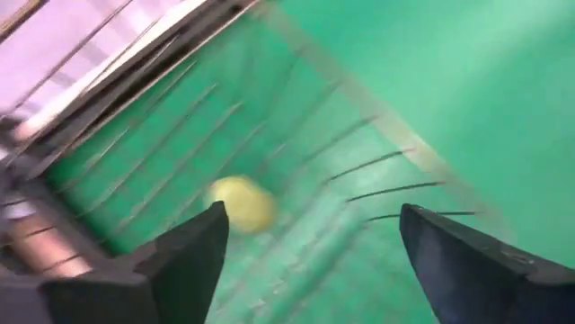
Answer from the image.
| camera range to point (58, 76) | 26 cm. |
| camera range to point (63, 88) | 26 cm. |
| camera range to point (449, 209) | 30 cm. |
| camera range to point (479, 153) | 30 cm. |
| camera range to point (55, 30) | 26 cm. |
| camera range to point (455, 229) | 8 cm. |
